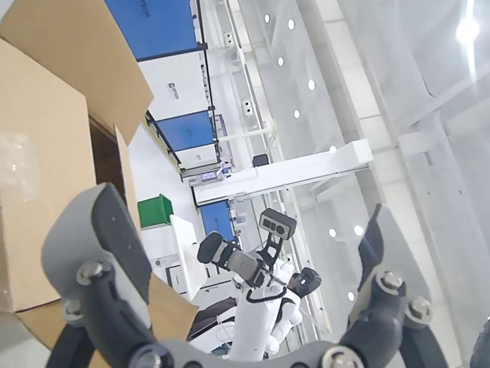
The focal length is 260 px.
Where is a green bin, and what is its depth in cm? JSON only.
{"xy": [155, 209], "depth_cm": 214.3}
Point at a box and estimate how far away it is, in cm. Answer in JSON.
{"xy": [57, 62], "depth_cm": 28.7}
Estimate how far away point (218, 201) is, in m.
6.71
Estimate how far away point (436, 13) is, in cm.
342.7
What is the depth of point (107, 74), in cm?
36.8
